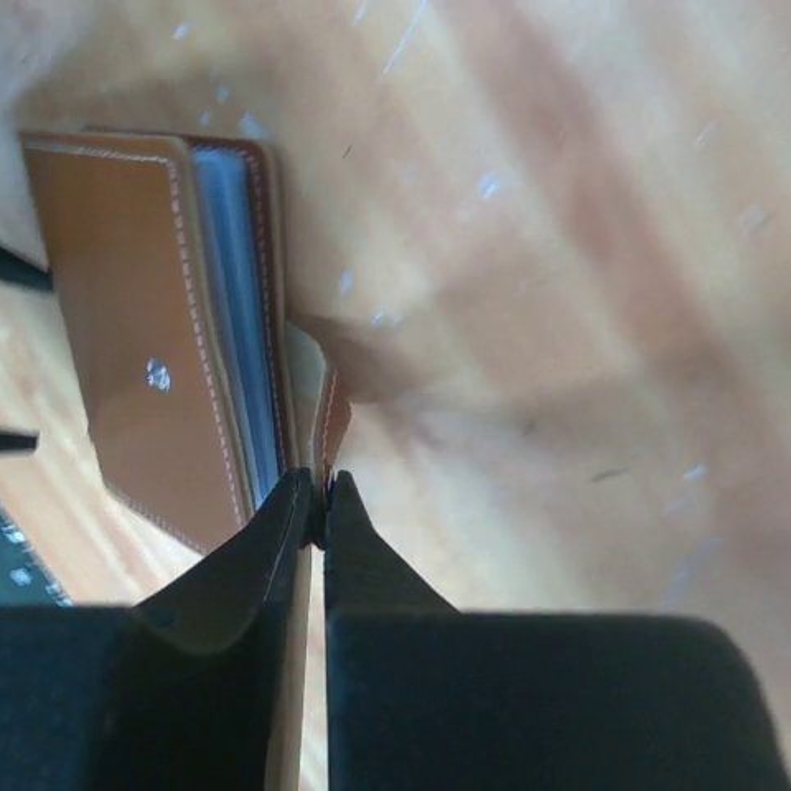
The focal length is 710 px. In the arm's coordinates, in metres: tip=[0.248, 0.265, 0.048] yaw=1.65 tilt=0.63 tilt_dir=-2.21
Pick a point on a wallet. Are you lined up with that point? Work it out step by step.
Wallet: pixel (216, 404)
Going straight down, the gripper lands at: (383, 422)
Offset right in the image ≈ -0.027 m
Offset up in the image ≈ 0.011 m
Image right, in the arm's axes = (cos(yaw), sin(yaw)) = (cos(1.65), sin(1.65)) = (-0.079, 0.997)
Image up, in the arm's axes = (-sin(yaw), cos(yaw)) = (-0.997, -0.079)
Move = offset right * image right + offset up * image up = -0.027 * (-0.079, 0.997) + 0.011 * (-0.997, -0.079) = (-0.009, -0.028) m
Target = tip + move = (0.248, 0.265) + (-0.009, -0.028) = (0.239, 0.237) m
Distance to move = sqrt((-0.009)^2 + (-0.028)^2) = 0.029 m
Lined up (within 0.02 m)? 0.029 >= 0.02, so no
